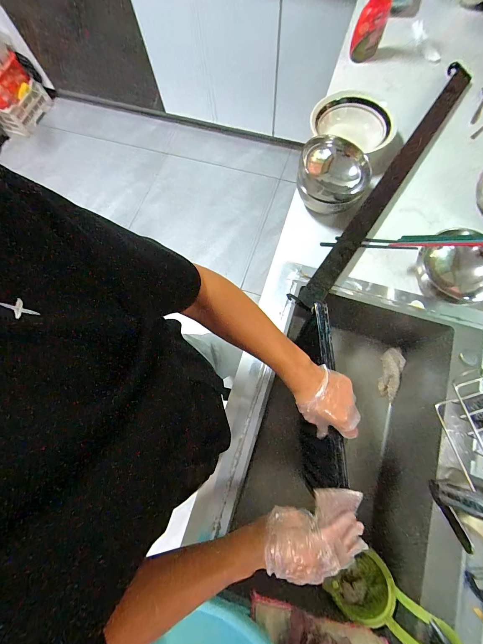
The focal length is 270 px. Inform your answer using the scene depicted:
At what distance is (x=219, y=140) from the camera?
1.742 m

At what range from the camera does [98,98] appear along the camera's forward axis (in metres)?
1.975

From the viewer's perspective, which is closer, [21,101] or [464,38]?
[464,38]

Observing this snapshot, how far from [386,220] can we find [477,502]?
25.13 inches

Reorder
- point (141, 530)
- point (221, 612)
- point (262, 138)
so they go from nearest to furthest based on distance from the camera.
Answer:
point (141, 530) < point (221, 612) < point (262, 138)

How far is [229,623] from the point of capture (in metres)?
0.464

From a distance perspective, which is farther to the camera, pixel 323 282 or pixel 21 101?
pixel 21 101

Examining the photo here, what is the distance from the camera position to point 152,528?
0.359 metres

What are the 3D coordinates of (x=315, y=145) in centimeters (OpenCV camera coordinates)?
(17.9, -42.8, 65.4)

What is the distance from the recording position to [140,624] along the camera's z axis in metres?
0.299

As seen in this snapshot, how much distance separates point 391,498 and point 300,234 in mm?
683

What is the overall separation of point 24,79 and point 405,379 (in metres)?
2.897

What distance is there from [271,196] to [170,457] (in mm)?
1715

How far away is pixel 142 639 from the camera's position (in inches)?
11.78

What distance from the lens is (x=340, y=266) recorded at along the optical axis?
26.13 inches

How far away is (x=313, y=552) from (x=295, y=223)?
0.669 m

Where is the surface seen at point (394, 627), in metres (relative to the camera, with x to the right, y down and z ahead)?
(0.285, 0.569, 0.503)

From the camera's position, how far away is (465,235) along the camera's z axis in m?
0.589

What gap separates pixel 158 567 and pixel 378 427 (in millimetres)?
648

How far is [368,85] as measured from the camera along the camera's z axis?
0.855 meters

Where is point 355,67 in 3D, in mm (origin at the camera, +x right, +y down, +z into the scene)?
(378, -839, 890)

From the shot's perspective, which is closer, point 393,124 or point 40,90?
point 393,124

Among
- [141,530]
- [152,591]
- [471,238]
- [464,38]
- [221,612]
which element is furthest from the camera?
[464,38]
